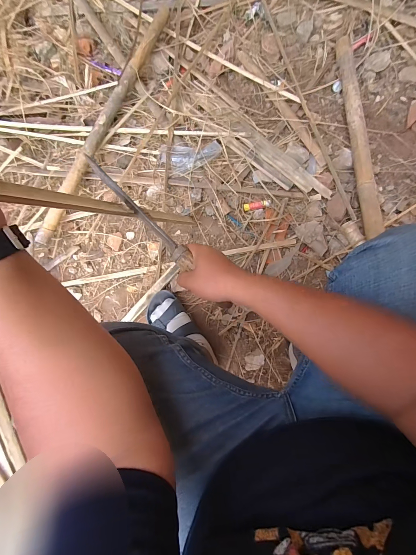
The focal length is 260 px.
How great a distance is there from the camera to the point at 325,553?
0.185 m

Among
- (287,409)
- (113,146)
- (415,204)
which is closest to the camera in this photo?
(287,409)

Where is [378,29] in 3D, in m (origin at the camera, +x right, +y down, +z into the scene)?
(0.461, -0.669, 0.701)

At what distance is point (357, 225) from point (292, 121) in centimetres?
34.3

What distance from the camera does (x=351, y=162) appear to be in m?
0.684

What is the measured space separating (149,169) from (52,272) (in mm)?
429

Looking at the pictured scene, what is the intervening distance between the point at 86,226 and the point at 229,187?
1.444 feet

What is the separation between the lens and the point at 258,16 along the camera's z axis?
74.7 centimetres

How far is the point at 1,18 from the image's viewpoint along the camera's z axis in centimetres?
79.1

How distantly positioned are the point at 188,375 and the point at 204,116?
0.710 metres

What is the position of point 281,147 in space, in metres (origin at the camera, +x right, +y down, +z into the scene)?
(0.208, -0.367, 0.732)

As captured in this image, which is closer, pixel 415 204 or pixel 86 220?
pixel 415 204

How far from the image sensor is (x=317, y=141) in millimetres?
708

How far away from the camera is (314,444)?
0.292 metres

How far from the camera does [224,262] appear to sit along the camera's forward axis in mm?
367

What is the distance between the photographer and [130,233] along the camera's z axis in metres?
0.783

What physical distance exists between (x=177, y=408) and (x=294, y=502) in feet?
0.501

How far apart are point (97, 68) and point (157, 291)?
702mm

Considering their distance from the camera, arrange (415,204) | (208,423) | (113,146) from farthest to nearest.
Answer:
(113,146) > (415,204) > (208,423)

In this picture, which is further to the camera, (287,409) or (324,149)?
(324,149)

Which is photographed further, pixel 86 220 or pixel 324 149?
pixel 86 220

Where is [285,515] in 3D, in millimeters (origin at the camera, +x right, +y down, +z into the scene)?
(66, 202, 221)

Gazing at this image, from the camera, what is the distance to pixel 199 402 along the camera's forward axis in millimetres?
339
